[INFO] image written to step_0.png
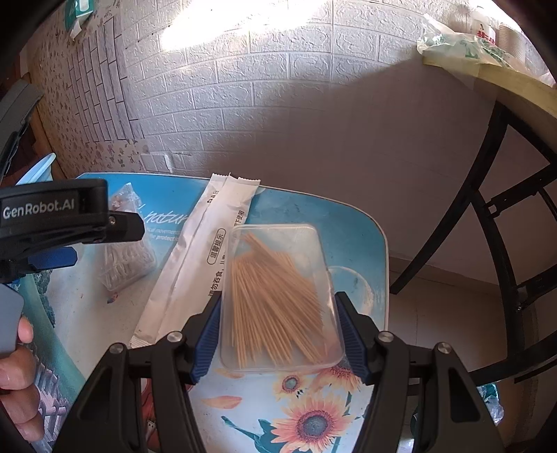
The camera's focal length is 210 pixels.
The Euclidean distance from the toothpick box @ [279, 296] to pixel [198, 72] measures 25in.
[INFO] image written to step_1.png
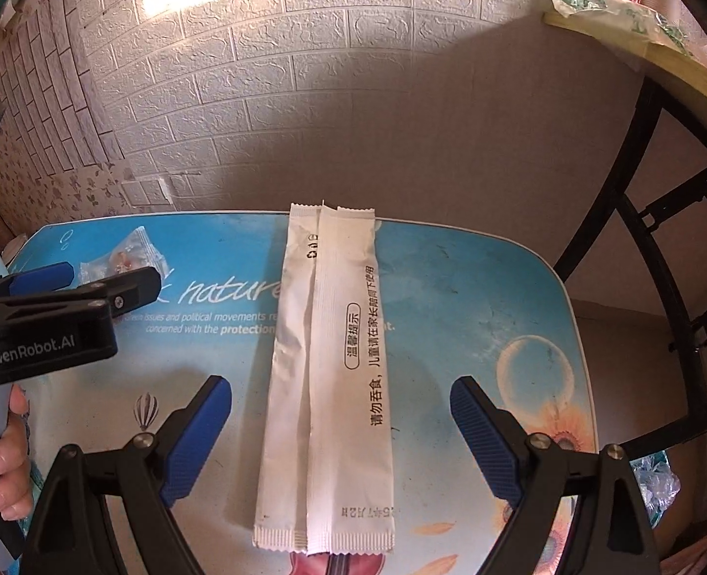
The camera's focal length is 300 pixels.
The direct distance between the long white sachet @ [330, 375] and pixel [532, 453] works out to 3in.
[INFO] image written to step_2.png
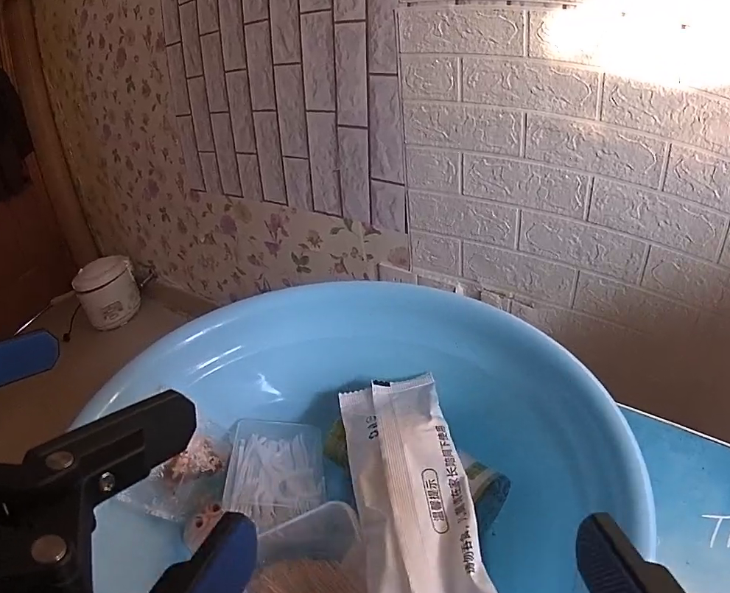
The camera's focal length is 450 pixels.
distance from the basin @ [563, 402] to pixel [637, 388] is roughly 24in
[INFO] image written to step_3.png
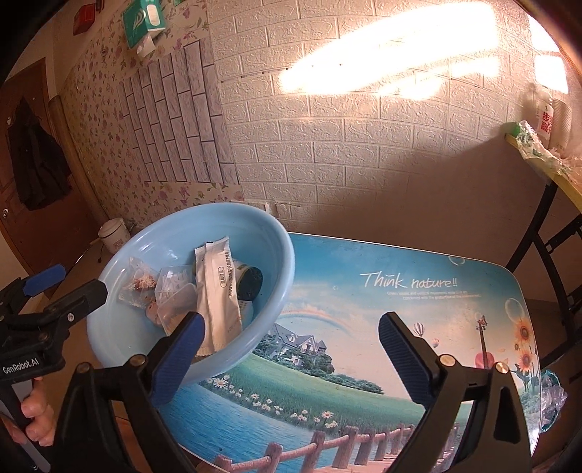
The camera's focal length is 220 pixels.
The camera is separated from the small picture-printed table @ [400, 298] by 10in.
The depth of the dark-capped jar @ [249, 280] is 10in.
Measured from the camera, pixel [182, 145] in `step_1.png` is 21in away.
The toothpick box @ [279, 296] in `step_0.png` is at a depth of 4in.
